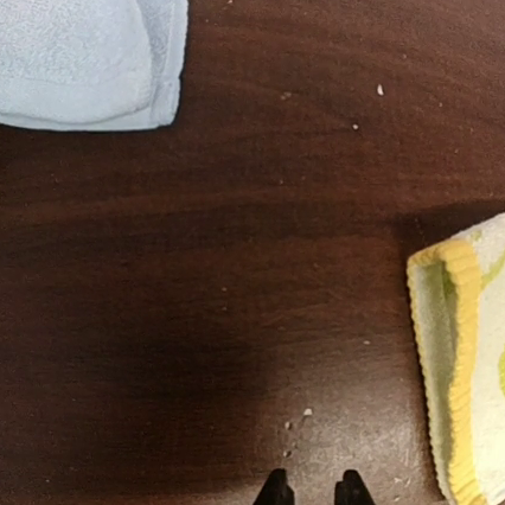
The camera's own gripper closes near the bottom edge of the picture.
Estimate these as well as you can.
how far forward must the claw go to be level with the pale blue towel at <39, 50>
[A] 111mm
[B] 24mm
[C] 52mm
C
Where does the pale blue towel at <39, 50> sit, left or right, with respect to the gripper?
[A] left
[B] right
A
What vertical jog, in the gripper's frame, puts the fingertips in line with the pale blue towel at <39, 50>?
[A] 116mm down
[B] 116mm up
B
